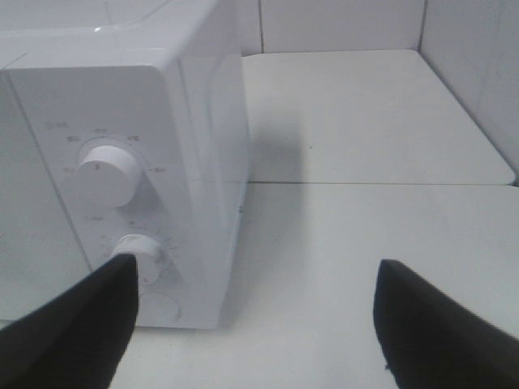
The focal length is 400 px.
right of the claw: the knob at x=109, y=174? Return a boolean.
False

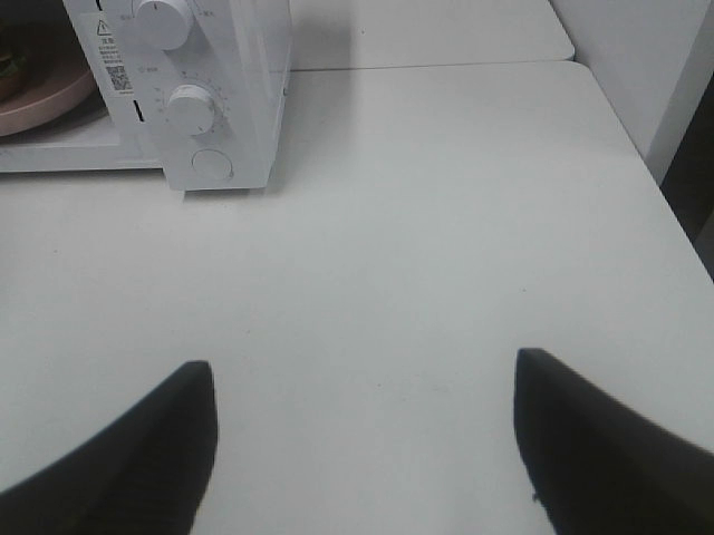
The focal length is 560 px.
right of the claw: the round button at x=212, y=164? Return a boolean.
False

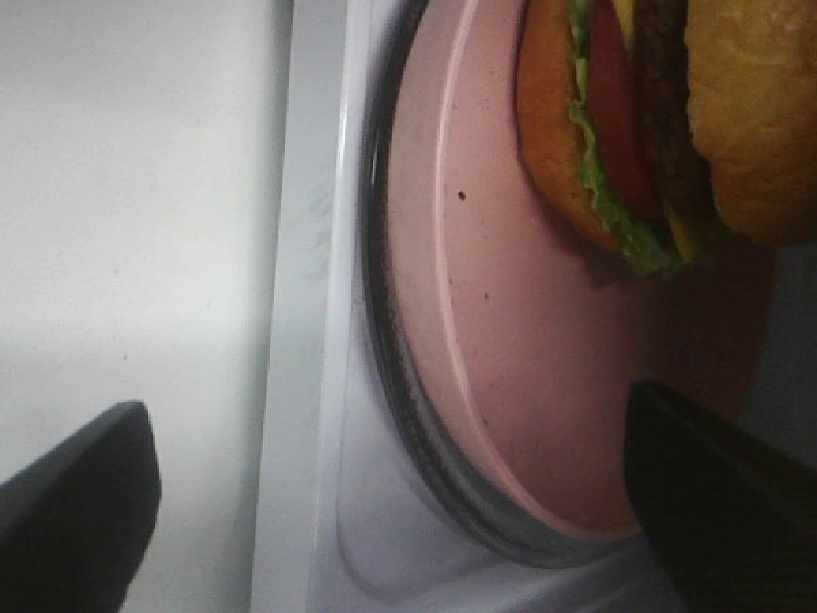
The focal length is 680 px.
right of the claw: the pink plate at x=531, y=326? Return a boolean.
True

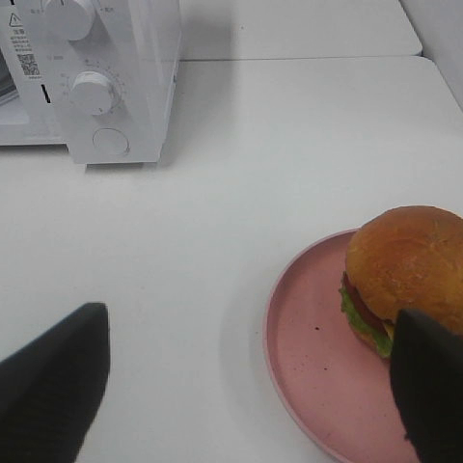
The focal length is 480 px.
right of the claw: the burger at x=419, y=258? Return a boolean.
True

